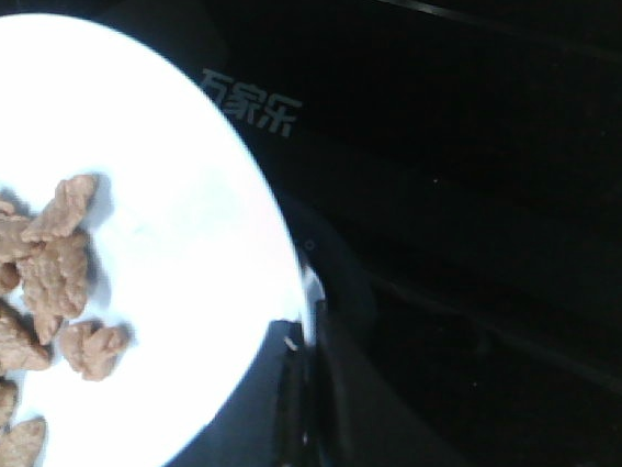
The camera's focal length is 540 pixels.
distance between the meat at <26, 278> and the spot at pixel <362, 347>: 10 centimetres
lens-to-spot at pixel <128, 113> distance: 13 centimetres
distance camera to the spot at pixel <362, 347>: 18 centimetres
the meat at <26, 278> distance from viewpoint: 15 centimetres
